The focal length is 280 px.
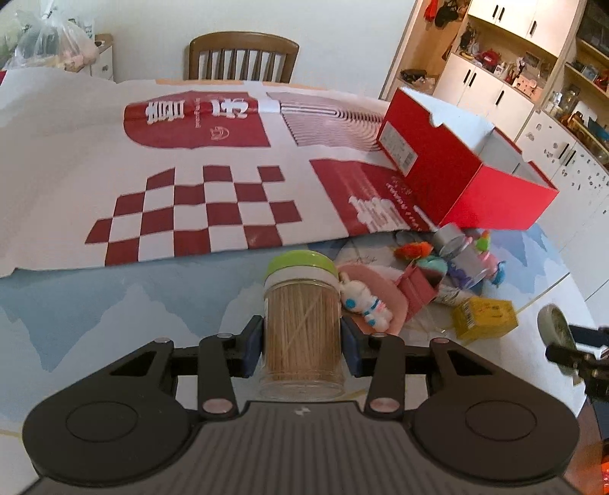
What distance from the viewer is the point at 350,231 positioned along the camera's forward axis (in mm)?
286

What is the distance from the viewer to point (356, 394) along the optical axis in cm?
18.5

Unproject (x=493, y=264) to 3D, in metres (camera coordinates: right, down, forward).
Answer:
(0.226, 0.013, 0.283)

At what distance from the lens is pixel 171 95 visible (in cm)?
41.1

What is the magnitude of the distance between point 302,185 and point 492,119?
7.591ft

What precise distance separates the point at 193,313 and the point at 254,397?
0.257ft

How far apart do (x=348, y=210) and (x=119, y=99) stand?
1.485 ft

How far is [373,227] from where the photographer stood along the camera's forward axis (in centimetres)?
29.5

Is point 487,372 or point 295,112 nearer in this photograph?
point 487,372

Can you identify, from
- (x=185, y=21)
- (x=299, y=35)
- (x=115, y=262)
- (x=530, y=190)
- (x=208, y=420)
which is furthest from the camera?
(x=299, y=35)

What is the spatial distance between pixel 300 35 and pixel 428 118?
1.006 meters

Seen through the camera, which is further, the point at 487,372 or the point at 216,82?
the point at 216,82

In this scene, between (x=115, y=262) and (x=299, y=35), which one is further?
(x=299, y=35)

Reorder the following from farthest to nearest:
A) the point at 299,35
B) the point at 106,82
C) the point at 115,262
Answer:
the point at 299,35
the point at 106,82
the point at 115,262

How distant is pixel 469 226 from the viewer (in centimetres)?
35.5

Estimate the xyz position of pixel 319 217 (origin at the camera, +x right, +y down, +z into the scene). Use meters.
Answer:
(0.018, -0.038, 0.294)

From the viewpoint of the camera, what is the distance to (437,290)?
0.675 feet

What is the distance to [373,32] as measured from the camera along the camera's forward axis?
101.8 centimetres

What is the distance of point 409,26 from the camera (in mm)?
2153

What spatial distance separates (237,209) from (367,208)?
0.469 ft

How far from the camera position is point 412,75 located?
2521mm

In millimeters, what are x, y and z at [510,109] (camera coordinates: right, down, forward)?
(1614, -1110, 1547)
